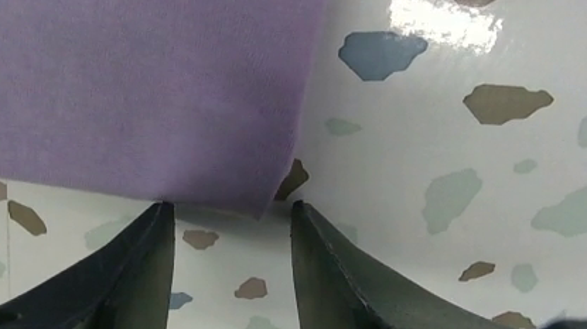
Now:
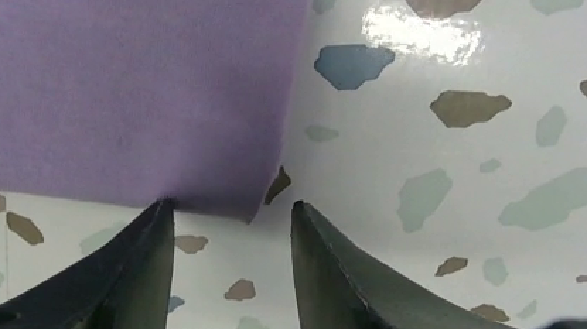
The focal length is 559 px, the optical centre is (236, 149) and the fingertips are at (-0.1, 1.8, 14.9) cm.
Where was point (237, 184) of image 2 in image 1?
[245, 180]
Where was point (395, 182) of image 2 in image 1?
[420, 181]
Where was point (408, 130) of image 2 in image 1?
[437, 126]
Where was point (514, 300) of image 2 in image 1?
[542, 308]
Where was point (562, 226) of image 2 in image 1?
out of view
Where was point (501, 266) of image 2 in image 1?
[531, 272]
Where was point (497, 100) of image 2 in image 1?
[537, 96]
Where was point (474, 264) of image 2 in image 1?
[501, 270]
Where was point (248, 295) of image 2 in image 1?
[259, 294]
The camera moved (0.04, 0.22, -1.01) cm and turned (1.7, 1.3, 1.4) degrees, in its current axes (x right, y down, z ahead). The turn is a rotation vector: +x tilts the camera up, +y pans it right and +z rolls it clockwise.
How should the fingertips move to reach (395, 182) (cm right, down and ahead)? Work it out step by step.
Match in image 1: (420, 181)
Lens distortion: small
Without the rotation = (420, 181) rotated by (-1.7, -1.3, -1.4) degrees = (407, 193)
Parallax in x = 407 - 395 = 12 px
Pixels from centre = 407 - 236 = 171 px
Depth = (focal length · move right - pixels from centre · move ahead) / parallax = (559 · 0.04 - 171 · (-1.01)) / 12 = (22.36 - (-172.71)) / 12 = 195.07 / 12 = 16.3 cm
Right of the camera = (x - centre x) · depth / focal length = (395 - 236) · 16.3 / 559 = 4.6 cm
Down from the camera = (y - centre y) · depth / focal length = (182 - 149) · 16.3 / 559 = 1.0 cm
Offset = (right, down, depth) - fingertips = (4.6, 1.0, 16.3) - (-0.1, 1.8, 14.9) = (4.7, -0.8, 1.4) cm
Between the fingers? maybe
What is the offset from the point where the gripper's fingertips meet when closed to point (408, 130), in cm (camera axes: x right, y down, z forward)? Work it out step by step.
Match in image 1: (437, 126)
Lens distortion: small
Without the rotation = (437, 126) rotated by (-1.7, -1.3, -1.4) degrees = (422, 138)
Parallax in x = 422 - 408 = 14 px
Pixels from centre = 422 - 236 = 186 px
Depth = (focal length · move right - pixels from centre · move ahead) / parallax = (559 · 0.04 - 186 · (-1.01)) / 14 = (22.36 - (-187.86)) / 14 = 210.22 / 14 = 15.0 cm
Right of the camera = (x - centre x) · depth / focal length = (408 - 236) · 15.0 / 559 = 4.6 cm
Down from the camera = (y - centre y) · depth / focal length = (130 - 149) · 15.0 / 559 = -0.5 cm
Offset = (right, down, depth) - fingertips = (4.6, -0.5, 15.0) - (-0.1, 1.8, 14.9) = (4.7, -2.3, 0.1) cm
Between the fingers? no
